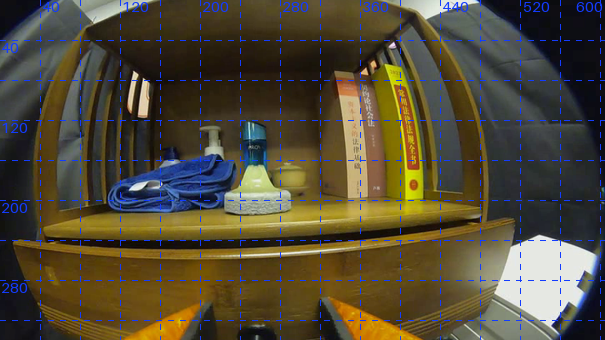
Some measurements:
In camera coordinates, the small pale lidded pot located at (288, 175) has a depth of 48.6 centimeters.
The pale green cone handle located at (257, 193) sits 25.3 centimeters from the camera.
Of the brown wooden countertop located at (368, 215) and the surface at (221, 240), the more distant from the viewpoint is the brown wooden countertop located at (368, 215).
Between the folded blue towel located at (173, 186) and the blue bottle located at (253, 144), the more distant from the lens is the blue bottle.
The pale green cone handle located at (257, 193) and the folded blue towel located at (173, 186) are 13.5 centimeters apart.
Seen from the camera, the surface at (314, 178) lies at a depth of 58.9 centimeters.
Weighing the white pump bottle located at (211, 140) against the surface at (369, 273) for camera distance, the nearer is the surface at (369, 273).
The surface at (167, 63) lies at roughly 45.1 centimeters from the camera.
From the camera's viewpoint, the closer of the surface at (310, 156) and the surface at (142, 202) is the surface at (142, 202).
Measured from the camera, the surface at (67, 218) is 19.0 centimeters away.
